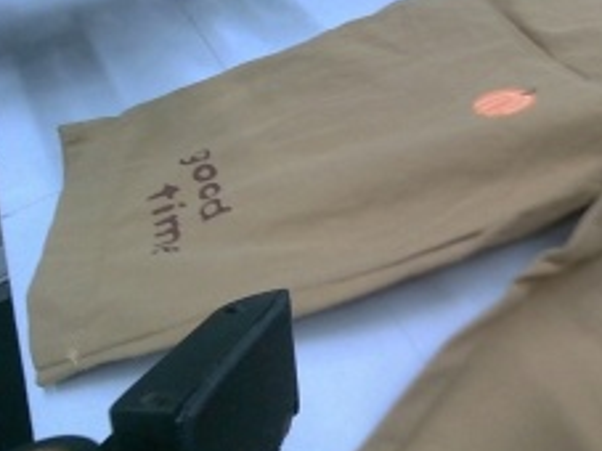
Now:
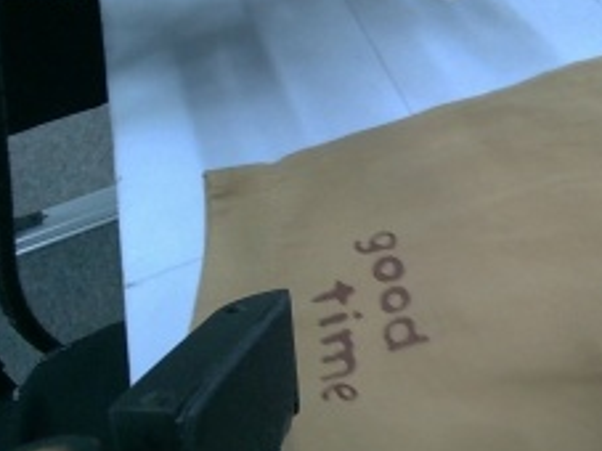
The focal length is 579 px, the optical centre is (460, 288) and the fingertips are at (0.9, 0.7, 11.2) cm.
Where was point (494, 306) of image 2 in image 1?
[280, 182]
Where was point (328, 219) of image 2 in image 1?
[159, 147]
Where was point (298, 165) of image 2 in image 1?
[135, 115]
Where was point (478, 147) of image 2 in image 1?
[273, 86]
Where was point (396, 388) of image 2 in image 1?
[208, 242]
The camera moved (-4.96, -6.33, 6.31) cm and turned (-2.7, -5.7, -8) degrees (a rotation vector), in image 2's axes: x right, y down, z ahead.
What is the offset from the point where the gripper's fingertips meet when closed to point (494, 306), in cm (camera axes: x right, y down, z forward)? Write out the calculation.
Same point in image 1: (280, 182)
Lens distortion: small
Without the rotation = (280, 182) rotated by (2.7, 5.7, 8) degrees = (358, 137)
Disparity in y = 137 - 306 = -169 px
Pixels from centre = 137 - 288 = -151 px
Depth = (focal length * move down - pixels from centre * move ahead) / disparity = (579 * (-6.33) - (-151) * 6.31) / (-169) = (-3665.07 - (-952.81)) / (-169) = -2712.26 / (-169) = 16.0 cm
Right of the camera = (x - centre x) * depth / focal length = (494 - 460) * 16.0 / 579 = 0.9 cm
Down from the camera = (y - centre y) * depth / focal length = (306 - 288) * 16.0 / 579 = 0.5 cm
From the fingertips = (right, down, depth) - fingertips = (0.9, 0.5, 16.0) - (0.9, 0.7, 11.2) = (0.0, -0.2, 4.8) cm
If I closed now, would that point be between the fingertips? no
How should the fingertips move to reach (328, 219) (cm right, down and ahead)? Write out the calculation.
Same point in image 1: (159, 147)
Lens distortion: small
Without the rotation = (159, 147) rotated by (2.7, 5.7, 8) degrees = (248, 89)
Disparity in y = 89 - 219 = -130 px
Pixels from centre = 89 - 288 = -199 px
Depth = (focal length * move down - pixels from centre * move ahead) / disparity = (579 * (-6.33) - (-199) * 6.31) / (-130) = (-3665.07 - (-1255.69)) / (-130) = -2409.38 / (-130) = 18.5 cm
Right of the camera = (x - centre x) * depth / focal length = (328 - 460) * 18.5 / 579 = -4.2 cm
Down from the camera = (y - centre y) * depth / focal length = (219 - 288) * 18.5 / 579 = -2.2 cm
From the fingertips = (right, down, depth) - fingertips = (-4.2, -2.2, 18.5) - (0.9, 0.7, 11.2) = (-5.1, -2.9, 7.3) cm
If I closed now, would that point be between the fingertips? no
